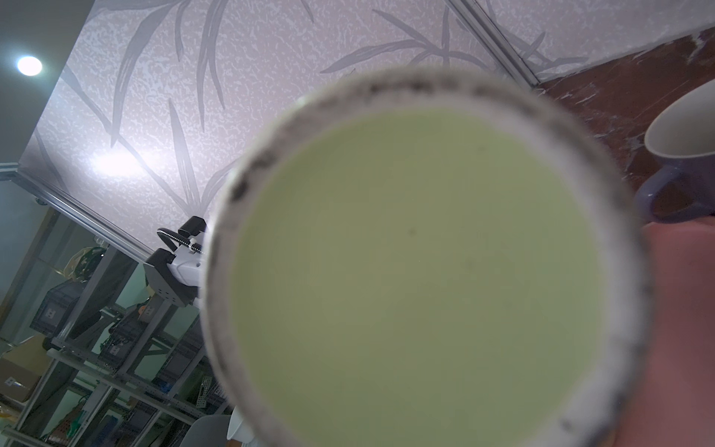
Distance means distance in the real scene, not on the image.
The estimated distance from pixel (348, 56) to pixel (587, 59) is 530mm.
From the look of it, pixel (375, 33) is 648mm from the camera.
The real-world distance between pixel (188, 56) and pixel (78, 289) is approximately 2424mm.
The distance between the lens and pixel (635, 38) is 447mm.
